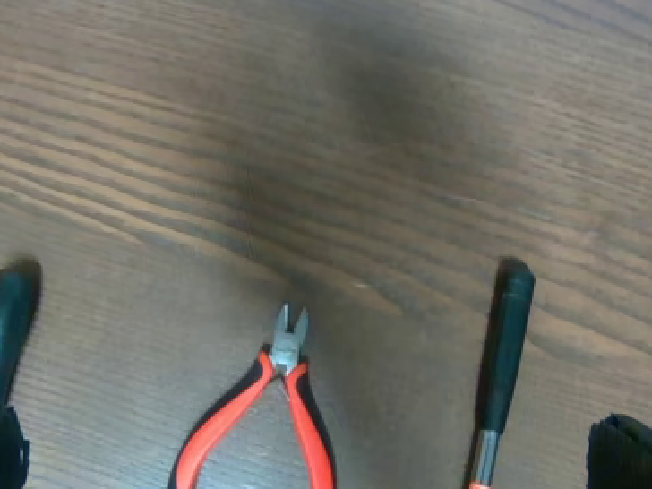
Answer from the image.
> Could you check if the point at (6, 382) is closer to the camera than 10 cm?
No.
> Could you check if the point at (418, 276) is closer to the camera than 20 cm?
No.
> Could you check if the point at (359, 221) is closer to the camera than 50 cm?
Yes.
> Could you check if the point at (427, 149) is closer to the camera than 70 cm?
Yes.
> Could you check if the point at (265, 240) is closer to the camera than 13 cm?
No.
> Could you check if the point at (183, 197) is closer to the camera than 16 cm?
No.
